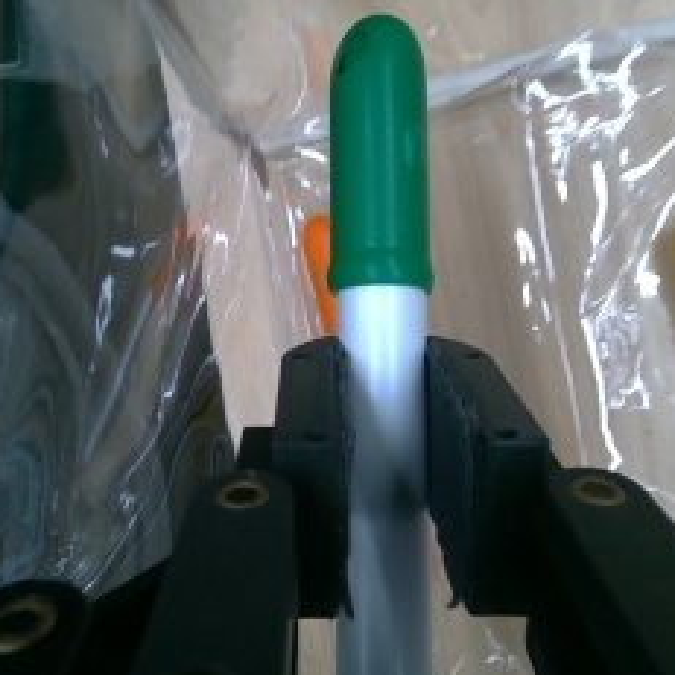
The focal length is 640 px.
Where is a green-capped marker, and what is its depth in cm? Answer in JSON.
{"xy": [378, 170], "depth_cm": 11.5}
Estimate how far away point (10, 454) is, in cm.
26.1
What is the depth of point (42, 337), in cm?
28.1
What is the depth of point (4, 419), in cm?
26.4
